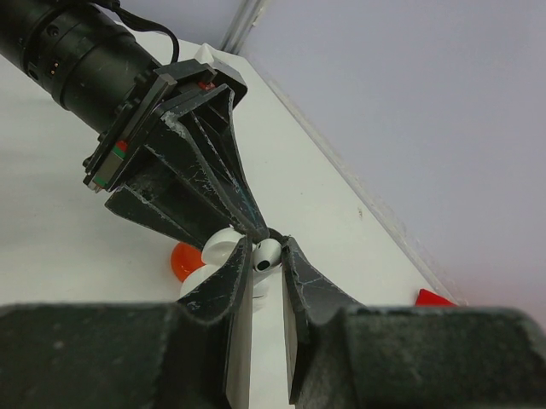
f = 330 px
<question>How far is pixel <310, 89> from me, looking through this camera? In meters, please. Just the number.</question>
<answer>0.639</answer>
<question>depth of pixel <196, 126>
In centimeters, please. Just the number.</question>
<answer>17.4</answer>
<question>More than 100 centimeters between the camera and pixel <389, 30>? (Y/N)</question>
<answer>N</answer>
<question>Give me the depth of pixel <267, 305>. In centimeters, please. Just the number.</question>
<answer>32.9</answer>
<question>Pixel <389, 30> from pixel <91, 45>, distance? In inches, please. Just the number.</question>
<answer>19.2</answer>
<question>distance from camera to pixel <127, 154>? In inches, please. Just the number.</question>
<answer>6.5</answer>
